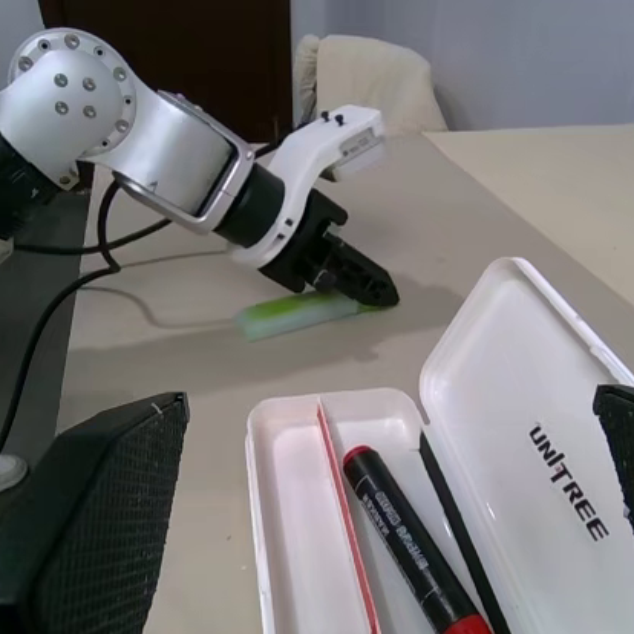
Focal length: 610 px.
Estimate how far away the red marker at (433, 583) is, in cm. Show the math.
Actual span ≈ 1.6 cm
Edge pixels: (416, 595), (452, 572)
Apparent span = √((452 - 416)² + (595 - 572)²) = 43 px
Depth = focal length × actual span / apparent span = 610 × 1.6 / 43 = 22.7 cm
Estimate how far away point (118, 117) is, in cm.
28.2
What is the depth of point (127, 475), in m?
0.076
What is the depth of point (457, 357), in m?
0.283
